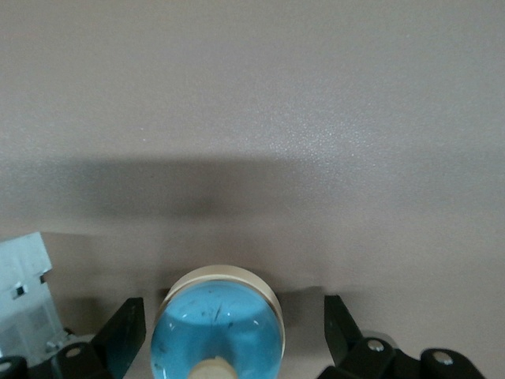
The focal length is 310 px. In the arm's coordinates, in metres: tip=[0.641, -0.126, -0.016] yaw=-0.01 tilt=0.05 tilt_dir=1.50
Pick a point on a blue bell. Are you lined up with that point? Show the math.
Blue bell: at (217, 328)
Spot straight below the gripper: (234, 301)
Offset right in the image ~ -0.004 m
Offset up in the image ~ 0.007 m (measured parallel to the ground, though from here the point appears below the landing spot)
Image right, in the arm's axes = (cos(yaw), sin(yaw)) = (cos(-0.01), sin(-0.01)) = (1.000, -0.010)
Image up, in the arm's axes = (-sin(yaw), cos(yaw)) = (0.010, 1.000)
Move = offset right * image right + offset up * image up = -0.004 * (1.000, -0.010) + 0.007 * (0.010, 1.000) = (-0.004, 0.007) m
Goal = tip + move = (0.641, -0.126) + (-0.004, 0.007) = (0.637, -0.119) m
Length of the move = sqrt((-0.004)**2 + 0.007**2) = 0.008 m
Lined up (within 0.02 m)? 0.008 < 0.02, so yes
